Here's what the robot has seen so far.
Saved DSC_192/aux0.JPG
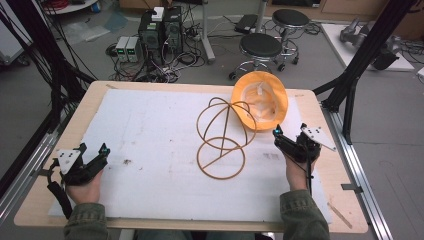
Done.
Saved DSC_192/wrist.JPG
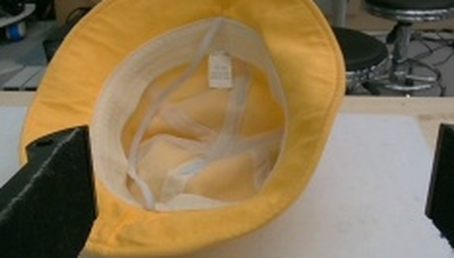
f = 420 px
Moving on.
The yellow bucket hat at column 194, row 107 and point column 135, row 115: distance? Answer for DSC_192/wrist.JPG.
4.8cm
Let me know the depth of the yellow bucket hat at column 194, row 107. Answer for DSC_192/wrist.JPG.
34.0cm
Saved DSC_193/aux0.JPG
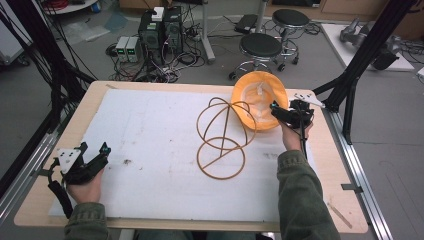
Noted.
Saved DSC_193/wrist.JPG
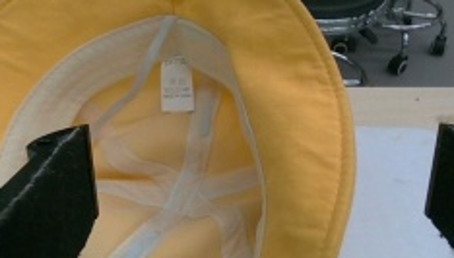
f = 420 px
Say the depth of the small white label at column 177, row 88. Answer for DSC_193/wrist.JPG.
25.0cm
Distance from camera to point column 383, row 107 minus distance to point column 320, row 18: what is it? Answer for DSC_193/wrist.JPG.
-61.0cm
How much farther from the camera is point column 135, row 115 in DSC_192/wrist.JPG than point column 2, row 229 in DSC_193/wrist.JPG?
26.7cm
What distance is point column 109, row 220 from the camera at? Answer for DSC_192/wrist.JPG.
22.0cm
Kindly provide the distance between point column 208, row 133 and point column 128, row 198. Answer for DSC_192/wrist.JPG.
10.4cm
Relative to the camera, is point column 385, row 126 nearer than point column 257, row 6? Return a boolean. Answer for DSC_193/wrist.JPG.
False
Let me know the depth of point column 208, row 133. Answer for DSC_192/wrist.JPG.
33.7cm
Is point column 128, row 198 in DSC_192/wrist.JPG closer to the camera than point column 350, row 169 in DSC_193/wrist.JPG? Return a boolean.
False
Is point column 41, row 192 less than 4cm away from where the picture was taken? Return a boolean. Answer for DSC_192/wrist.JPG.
False
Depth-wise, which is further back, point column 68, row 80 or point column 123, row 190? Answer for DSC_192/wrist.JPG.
Point column 68, row 80
